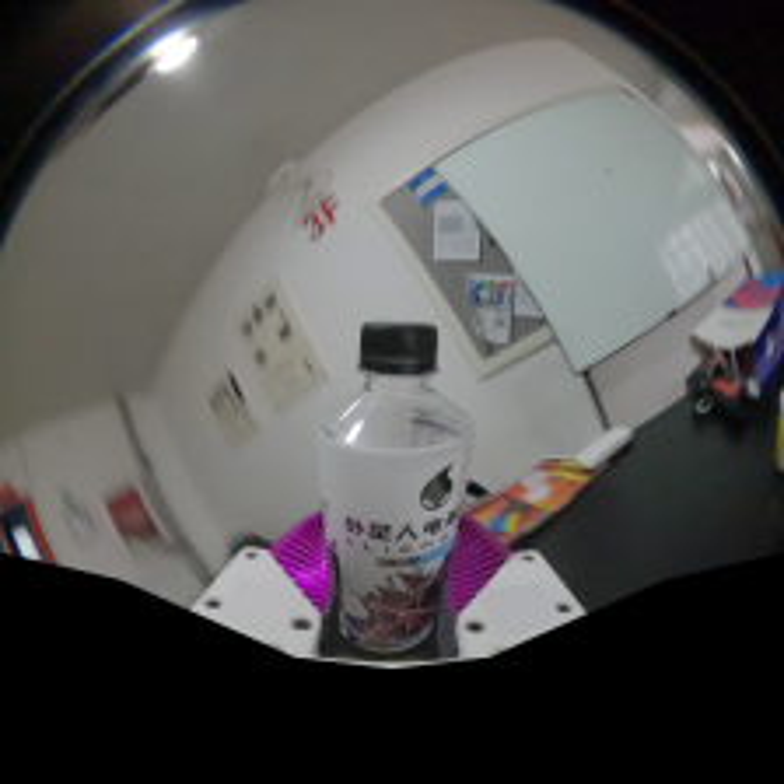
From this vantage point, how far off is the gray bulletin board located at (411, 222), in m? 1.308
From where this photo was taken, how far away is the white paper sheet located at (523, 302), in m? 1.195
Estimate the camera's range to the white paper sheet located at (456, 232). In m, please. 1.238
